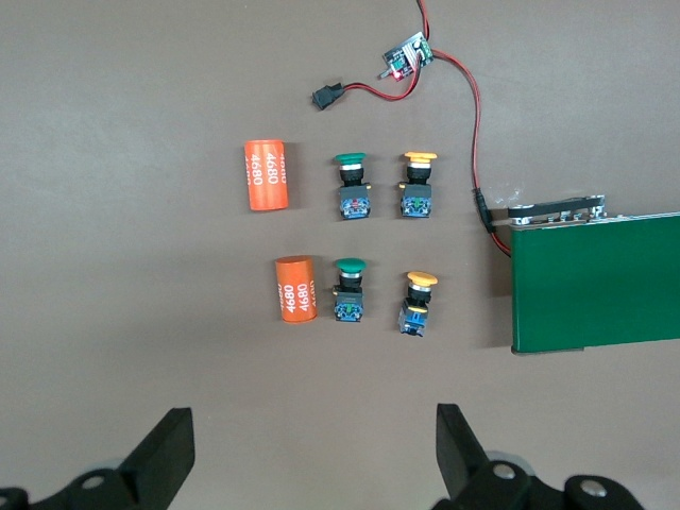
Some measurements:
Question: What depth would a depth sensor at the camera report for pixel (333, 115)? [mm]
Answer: 505 millimeters

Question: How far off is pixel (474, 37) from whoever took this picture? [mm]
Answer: 483 millimeters

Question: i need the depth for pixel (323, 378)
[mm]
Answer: 578 millimeters

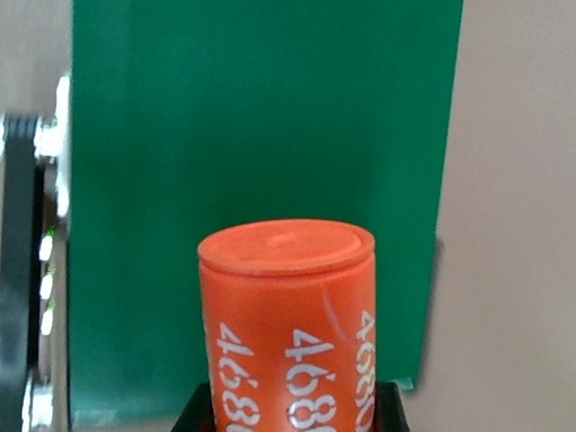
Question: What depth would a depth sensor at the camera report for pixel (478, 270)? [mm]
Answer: 320 millimeters

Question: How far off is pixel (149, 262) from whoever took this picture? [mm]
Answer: 194 millimeters

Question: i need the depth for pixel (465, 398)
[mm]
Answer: 335 millimeters

